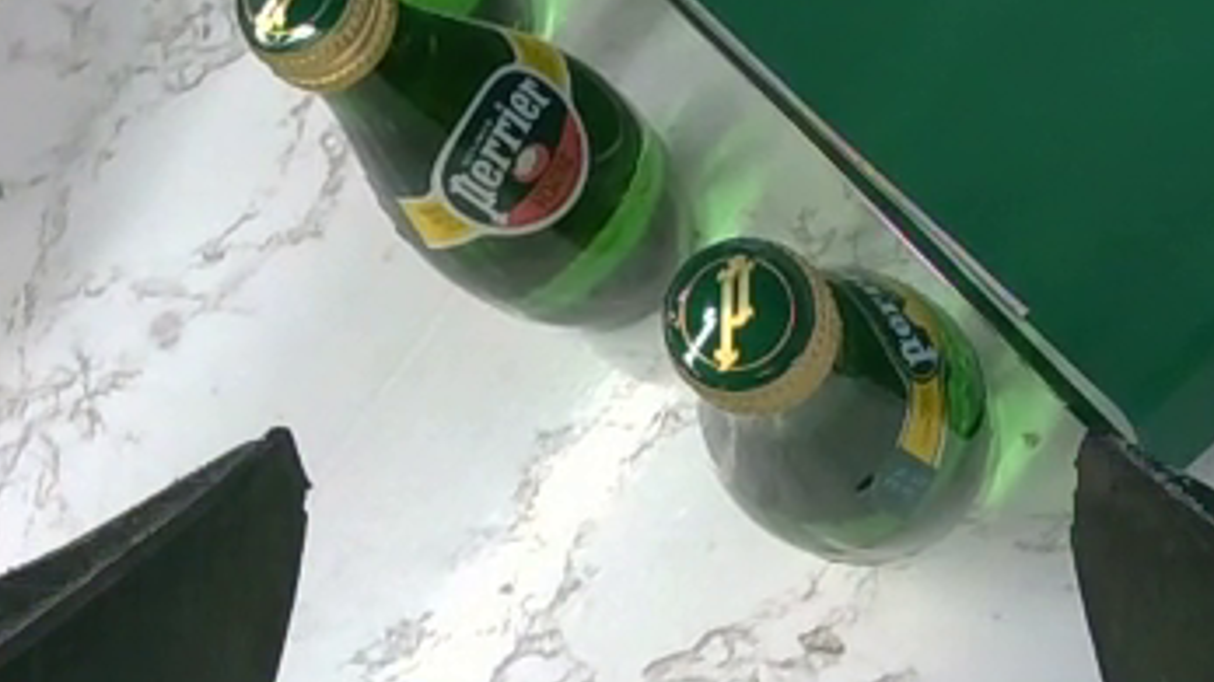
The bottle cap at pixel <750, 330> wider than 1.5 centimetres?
yes

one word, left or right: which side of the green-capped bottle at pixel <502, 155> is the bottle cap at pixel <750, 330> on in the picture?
right

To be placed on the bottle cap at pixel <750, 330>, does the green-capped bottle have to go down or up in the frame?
down

